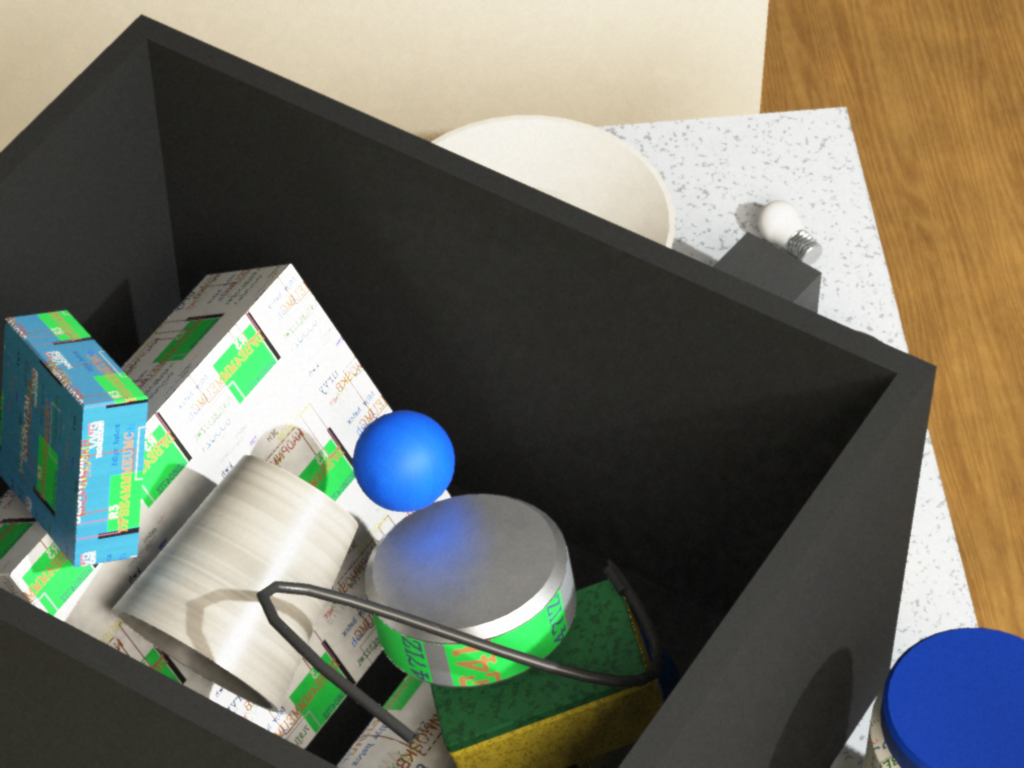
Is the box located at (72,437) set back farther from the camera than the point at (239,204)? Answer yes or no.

No.

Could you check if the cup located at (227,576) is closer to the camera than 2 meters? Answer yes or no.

Yes.

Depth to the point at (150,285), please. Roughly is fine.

1.5 meters.

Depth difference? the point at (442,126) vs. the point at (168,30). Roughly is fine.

0.6 meters.

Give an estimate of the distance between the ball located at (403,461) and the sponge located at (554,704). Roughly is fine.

0.1 meters.

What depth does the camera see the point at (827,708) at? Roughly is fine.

1.3 meters.

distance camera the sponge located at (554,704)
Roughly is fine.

1.3 meters.

